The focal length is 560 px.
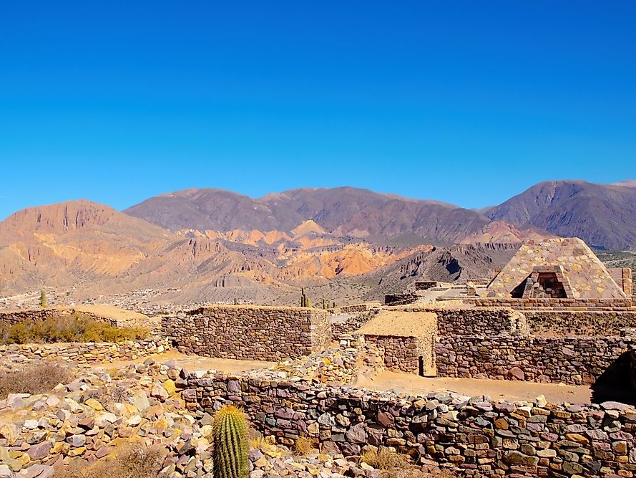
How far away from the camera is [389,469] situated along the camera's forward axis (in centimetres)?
628

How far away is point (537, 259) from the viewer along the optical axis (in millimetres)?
18246

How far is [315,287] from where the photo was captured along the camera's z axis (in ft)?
238

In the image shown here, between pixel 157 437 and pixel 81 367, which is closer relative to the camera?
pixel 157 437

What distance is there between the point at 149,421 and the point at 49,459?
1517 millimetres

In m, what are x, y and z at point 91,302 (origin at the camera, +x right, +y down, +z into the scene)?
(-26.54, 7.46, 64.92)

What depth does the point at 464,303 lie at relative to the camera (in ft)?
53.1

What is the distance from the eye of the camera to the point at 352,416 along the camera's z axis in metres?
6.86

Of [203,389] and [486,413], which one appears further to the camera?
[203,389]

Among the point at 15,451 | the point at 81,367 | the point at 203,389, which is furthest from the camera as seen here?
the point at 81,367

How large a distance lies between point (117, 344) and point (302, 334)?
4.28 metres

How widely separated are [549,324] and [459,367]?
3.69m

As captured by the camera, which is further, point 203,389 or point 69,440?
point 203,389

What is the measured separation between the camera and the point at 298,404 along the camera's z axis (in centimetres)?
728

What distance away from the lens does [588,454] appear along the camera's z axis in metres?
5.81

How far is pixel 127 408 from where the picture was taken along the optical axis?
7128mm

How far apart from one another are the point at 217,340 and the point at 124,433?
7.50 m

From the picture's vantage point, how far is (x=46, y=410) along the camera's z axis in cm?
646

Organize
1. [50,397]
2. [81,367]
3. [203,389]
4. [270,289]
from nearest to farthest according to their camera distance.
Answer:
[50,397], [203,389], [81,367], [270,289]

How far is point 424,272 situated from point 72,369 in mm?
65679

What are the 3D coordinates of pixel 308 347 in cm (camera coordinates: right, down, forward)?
(-23, 265, 1362)

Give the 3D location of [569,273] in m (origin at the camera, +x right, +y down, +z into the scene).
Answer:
(7.73, 1.06, 17.42)

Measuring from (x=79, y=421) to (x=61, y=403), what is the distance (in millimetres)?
427
